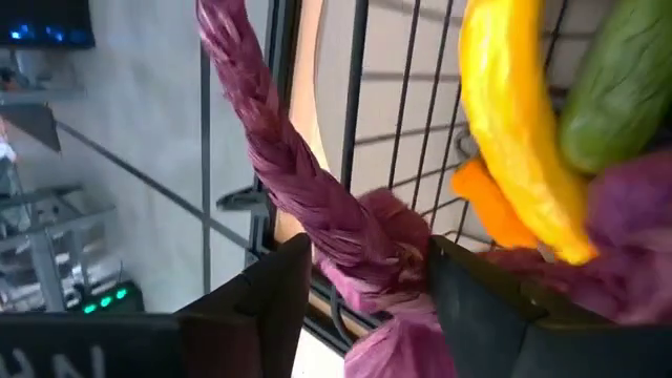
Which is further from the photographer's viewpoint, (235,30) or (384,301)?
(384,301)

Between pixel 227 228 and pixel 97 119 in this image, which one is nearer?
pixel 227 228

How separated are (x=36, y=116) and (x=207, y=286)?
2.021 meters

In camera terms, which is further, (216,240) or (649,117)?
(216,240)

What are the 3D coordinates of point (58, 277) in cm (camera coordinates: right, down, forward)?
(-223.5, 67.5, 267.3)

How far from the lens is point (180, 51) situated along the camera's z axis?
181.7 centimetres

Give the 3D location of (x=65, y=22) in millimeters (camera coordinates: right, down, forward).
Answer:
(-1822, -1135, 2240)

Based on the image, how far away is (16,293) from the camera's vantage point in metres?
2.544

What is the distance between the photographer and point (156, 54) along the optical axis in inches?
76.77

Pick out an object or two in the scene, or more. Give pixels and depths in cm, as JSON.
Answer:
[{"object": "cucumber", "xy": [620, 84], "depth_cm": 15.2}, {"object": "purple braided stem", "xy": [368, 247], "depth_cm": 11.2}, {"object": "banana", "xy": [515, 138], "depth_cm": 18.2}]

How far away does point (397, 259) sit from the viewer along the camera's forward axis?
0.384ft

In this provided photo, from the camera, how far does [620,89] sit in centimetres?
15.3

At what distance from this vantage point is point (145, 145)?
2264 millimetres

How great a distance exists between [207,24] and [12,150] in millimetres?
3960

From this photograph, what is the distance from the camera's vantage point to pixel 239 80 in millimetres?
79

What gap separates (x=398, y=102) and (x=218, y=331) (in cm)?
26.6

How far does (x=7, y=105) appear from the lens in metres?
2.496

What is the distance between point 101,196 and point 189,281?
1315 millimetres
